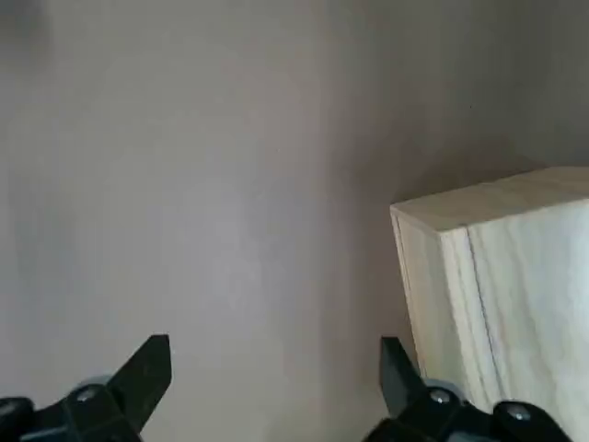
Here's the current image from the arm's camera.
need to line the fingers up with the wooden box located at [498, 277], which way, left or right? right
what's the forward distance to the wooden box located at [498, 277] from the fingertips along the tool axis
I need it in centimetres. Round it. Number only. 20
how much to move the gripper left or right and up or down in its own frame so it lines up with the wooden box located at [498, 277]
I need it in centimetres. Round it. 21 right, then 3 down
